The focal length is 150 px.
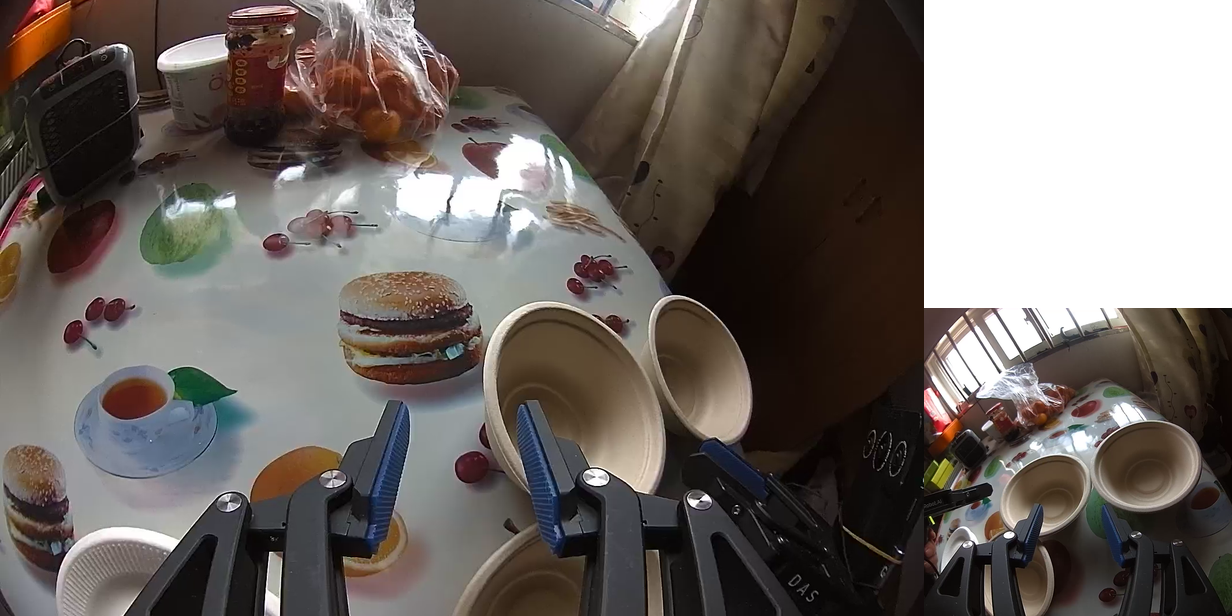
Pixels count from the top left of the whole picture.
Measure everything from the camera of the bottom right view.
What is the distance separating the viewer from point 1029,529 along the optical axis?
0.082m

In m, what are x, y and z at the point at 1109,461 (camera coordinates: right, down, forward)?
(0.042, 0.000, 0.190)

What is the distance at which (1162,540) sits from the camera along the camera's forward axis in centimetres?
12.2

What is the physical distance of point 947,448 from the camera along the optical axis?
56.8 centimetres

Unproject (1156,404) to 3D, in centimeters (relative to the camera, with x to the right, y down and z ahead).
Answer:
(32.1, -23.6, 50.3)

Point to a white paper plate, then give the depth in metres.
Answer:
(956,541), 0.221 metres

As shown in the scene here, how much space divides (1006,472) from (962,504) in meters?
0.220

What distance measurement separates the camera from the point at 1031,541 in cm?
7.7

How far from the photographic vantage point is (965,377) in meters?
0.518

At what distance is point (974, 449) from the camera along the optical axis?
17.38 inches

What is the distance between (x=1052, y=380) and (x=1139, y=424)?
20.83 inches

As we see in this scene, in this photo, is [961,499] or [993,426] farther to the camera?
[993,426]

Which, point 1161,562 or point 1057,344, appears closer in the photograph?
point 1161,562

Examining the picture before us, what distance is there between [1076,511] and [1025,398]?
0.426 meters

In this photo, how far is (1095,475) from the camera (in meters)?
0.162

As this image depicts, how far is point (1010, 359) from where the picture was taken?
1.814 ft

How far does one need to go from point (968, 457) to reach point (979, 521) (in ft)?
0.977

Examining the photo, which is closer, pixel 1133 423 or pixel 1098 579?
pixel 1098 579
